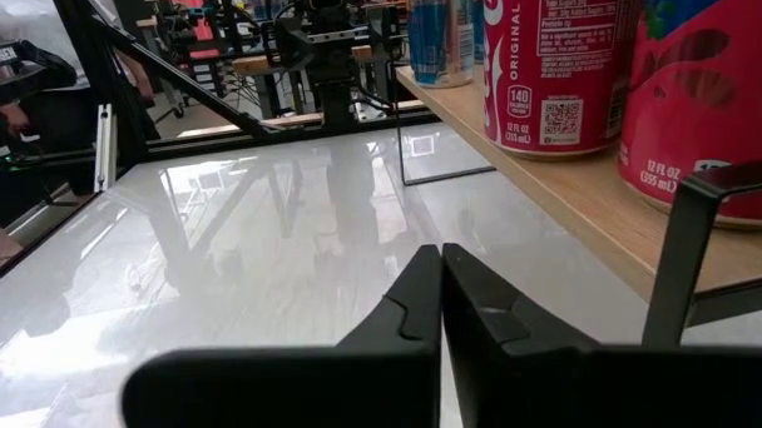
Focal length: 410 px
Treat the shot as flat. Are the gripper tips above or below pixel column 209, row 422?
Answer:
Above.
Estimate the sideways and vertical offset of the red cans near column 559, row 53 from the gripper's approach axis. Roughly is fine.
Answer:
Right: 2 in, up: 2 in.
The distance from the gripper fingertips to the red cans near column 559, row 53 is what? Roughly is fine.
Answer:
5 in.
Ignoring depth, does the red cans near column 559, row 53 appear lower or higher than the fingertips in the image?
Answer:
Higher.
